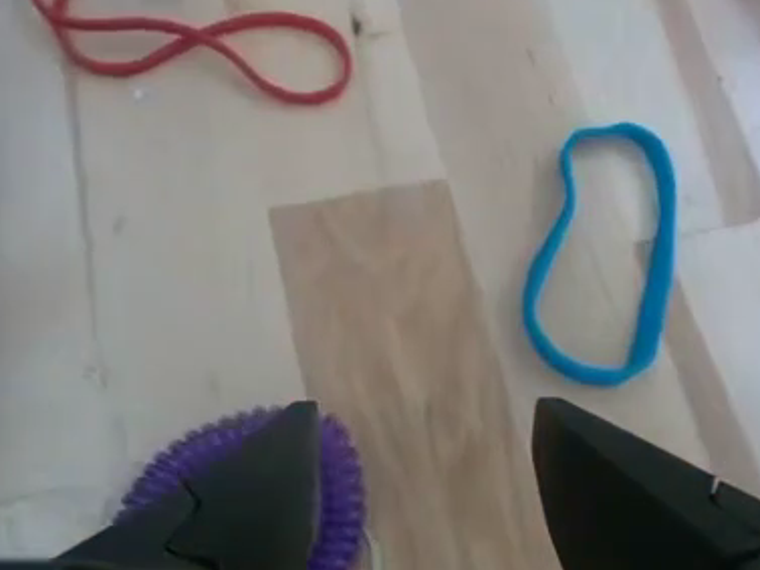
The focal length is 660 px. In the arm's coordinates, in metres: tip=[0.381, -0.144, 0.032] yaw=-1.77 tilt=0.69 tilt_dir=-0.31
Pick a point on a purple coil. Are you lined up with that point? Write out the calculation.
Purple coil: at (345, 512)
Where the gripper would land if lowered vertically: (406, 458)
Gap right in the image ~ -0.013 m
Gap up in the image ~ -0.012 m
Image right, in the arm's axes = (cos(yaw), sin(yaw)) = (cos(-1.77), sin(-1.77)) = (-0.198, -0.980)
Image up, in the arm's axes = (-sin(yaw), cos(yaw)) = (0.980, -0.198)
Move = gap right * image right + gap up * image up = -0.013 * (-0.198, -0.980) + (-0.012) * (0.980, -0.198) = (-0.009, 0.015) m
Goal = tip + move = (0.381, -0.144) + (-0.009, 0.015) = (0.372, -0.129) m
Length of the move = sqrt((-0.009)**2 + 0.015**2) = 0.017 m
Lined up (within 0.02 m)? 0.017 < 0.02, so yes
